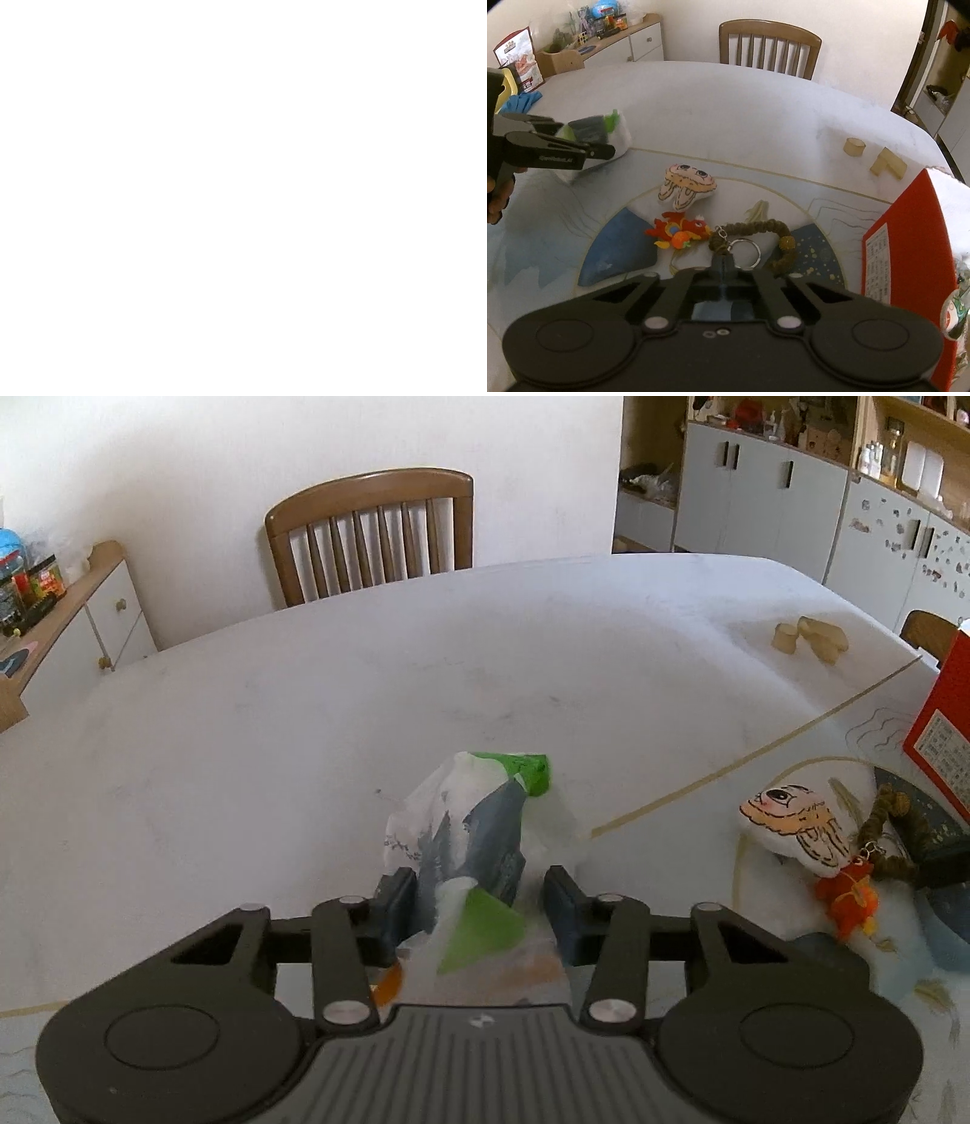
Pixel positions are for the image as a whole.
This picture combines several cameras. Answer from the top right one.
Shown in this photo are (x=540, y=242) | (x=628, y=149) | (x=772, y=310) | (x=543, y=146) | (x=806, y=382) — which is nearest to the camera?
(x=806, y=382)

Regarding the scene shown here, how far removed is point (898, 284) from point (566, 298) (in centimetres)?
28.1

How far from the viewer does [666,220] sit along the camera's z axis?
0.690ft

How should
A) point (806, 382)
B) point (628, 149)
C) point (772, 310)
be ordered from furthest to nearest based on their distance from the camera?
point (628, 149)
point (772, 310)
point (806, 382)

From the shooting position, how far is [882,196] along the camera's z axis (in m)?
0.236

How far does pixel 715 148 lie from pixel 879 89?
1.167m

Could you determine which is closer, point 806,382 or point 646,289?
point 806,382

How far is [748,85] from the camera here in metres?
0.367

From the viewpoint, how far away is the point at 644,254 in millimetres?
191

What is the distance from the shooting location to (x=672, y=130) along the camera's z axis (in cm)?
28.9

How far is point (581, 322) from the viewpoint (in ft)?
0.160

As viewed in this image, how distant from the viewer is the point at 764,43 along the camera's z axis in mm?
828

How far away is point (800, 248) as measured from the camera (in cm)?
19.8

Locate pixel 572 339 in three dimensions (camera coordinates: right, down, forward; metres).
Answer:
(-0.040, 0.035, 0.041)

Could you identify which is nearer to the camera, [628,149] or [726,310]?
[726,310]

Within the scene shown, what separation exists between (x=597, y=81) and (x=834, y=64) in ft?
3.413

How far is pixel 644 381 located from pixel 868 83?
131.9cm

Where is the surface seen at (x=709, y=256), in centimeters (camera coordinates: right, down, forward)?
(-1.3, 4.3, 19.2)

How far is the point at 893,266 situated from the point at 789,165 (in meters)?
0.165

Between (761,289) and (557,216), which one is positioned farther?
(557,216)

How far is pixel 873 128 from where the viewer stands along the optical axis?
32.0 cm

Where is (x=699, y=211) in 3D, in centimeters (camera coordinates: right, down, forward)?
(-2.4, 0.4, 22.0)

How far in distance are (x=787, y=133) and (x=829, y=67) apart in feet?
3.090
